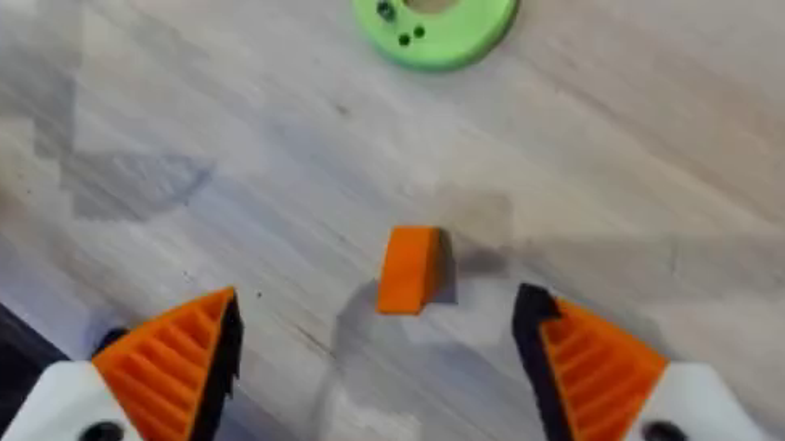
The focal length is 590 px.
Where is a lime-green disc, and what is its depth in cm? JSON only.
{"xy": [438, 41], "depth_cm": 30.9}
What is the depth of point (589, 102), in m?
0.315
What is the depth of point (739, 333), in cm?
31.0
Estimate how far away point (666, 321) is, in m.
0.317
